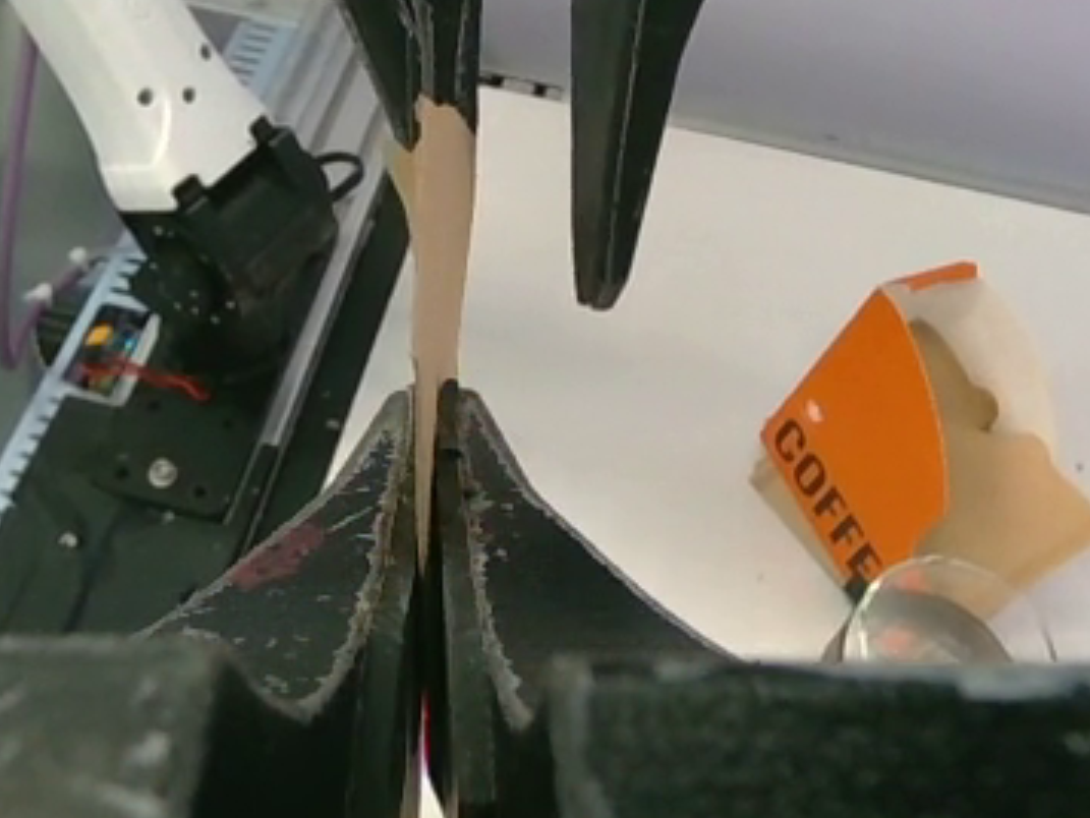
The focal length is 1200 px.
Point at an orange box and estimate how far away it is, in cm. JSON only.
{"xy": [911, 447], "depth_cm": 51.8}
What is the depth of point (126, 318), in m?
0.647
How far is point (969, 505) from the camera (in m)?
0.541
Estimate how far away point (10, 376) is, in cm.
62.4
